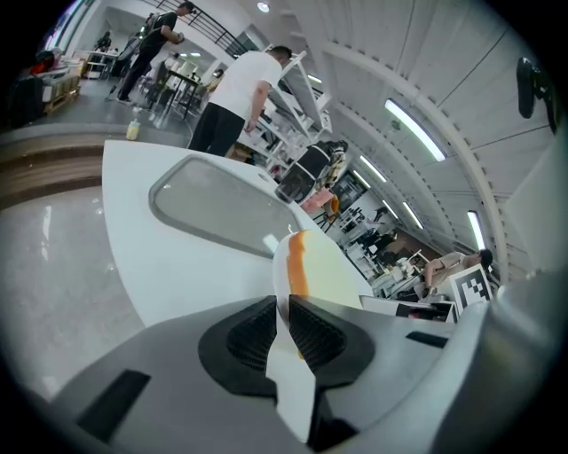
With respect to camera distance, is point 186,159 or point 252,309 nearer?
point 252,309

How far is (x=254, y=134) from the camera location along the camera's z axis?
1691 mm

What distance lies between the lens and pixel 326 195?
2.404 meters

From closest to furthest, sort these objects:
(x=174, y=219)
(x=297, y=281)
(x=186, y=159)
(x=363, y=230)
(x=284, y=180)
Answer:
(x=297, y=281) < (x=174, y=219) < (x=186, y=159) < (x=284, y=180) < (x=363, y=230)

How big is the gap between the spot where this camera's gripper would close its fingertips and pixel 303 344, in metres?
0.045

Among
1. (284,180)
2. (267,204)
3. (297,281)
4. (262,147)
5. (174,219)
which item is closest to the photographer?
(297,281)

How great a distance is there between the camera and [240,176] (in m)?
0.405

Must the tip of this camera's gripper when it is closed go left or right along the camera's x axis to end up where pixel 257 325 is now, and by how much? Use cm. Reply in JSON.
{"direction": "left", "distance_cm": 2.4}

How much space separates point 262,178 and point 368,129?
3.849m

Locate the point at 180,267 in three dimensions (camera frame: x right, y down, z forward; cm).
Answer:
(-11.5, 4.5, 12.9)

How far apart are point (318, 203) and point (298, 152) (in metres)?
1.576

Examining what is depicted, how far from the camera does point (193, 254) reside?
150 mm

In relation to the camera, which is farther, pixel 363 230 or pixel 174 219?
pixel 363 230

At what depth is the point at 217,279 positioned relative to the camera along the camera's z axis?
0.152 metres

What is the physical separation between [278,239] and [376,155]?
484.1 centimetres

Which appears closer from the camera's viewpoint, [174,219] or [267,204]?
[174,219]

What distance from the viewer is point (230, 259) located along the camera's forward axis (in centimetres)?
18.5

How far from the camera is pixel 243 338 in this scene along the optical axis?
0.220 ft

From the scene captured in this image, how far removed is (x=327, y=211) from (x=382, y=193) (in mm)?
3059

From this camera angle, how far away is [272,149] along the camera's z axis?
311.7 cm

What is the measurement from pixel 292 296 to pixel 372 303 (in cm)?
13.2

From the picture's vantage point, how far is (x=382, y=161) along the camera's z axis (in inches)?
134.26

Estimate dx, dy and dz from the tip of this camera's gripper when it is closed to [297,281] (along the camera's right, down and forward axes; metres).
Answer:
(0.006, -0.006, 0.005)

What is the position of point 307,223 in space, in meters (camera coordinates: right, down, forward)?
(0.099, -0.016, 0.518)

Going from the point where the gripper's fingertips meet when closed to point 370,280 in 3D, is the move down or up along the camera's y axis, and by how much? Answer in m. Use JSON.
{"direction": "down", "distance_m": 1.382}

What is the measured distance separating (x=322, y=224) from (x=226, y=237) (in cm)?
320.8

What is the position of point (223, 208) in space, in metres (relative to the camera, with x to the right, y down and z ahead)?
(-0.111, -0.036, 0.241)
